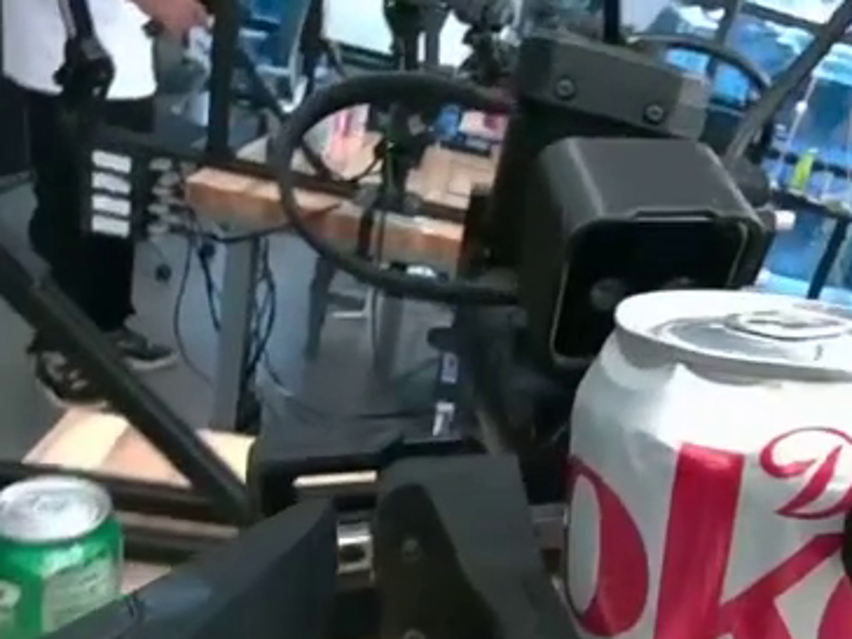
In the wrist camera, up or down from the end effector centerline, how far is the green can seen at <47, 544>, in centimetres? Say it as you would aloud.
down by fourteen centimetres
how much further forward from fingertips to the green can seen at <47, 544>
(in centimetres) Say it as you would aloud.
twenty-four centimetres
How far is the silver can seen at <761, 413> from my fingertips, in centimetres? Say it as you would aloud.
three centimetres
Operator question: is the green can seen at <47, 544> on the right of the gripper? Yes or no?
no
